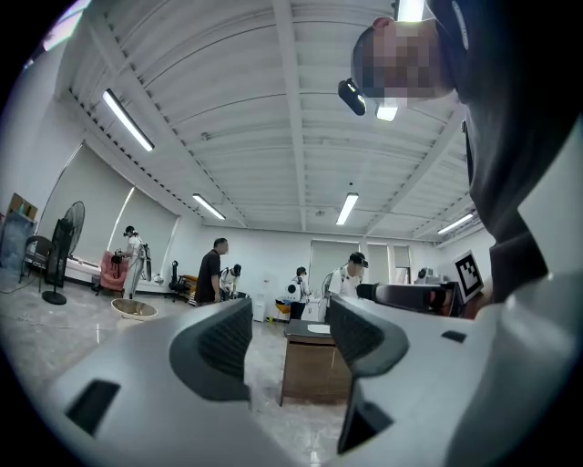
**Question:** I want to know how far point (316, 189) is from the camera. Reply in plain English.
**Answer:** It's about 247 centimeters away.

**Question:** Straight-line distance, point (227, 276) to point (334, 242)? Reply in plain English.
**Answer:** Somewhere around 304 centimeters.

**Question:** the depth at point (172, 267)? Reply in plain English.
**Answer:** 315 centimeters, roughly.

**Question:** Tell me if point (334, 242) is beyond 800 centimeters from the camera.
**Answer:** No

**Question:** Work out how far point (283, 169) is from the camera's viewpoint. Reply in plain English.
**Answer:** Somewhere near 210 centimeters.

**Question:** Compare the depth of point (227, 276) and point (322, 339). Which is farther? Reply in plain English.
**Answer:** It would be point (227, 276).

